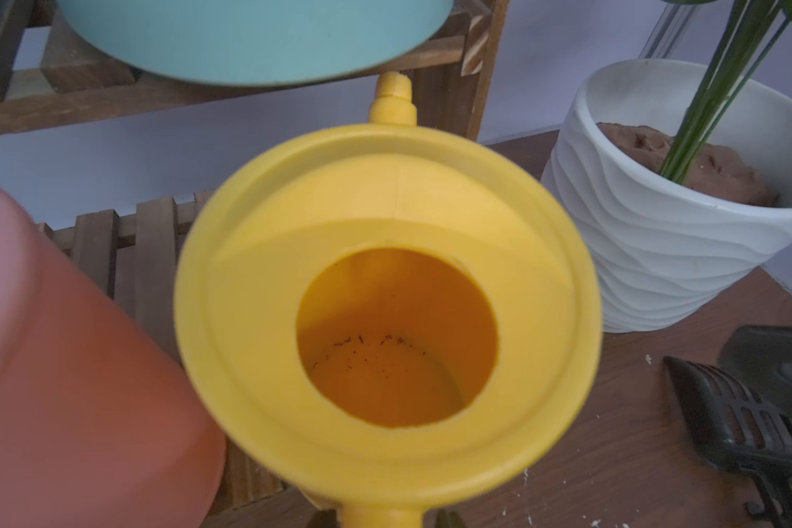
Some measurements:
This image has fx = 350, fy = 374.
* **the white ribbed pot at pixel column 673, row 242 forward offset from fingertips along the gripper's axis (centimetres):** 19
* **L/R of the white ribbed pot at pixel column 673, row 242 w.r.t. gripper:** right
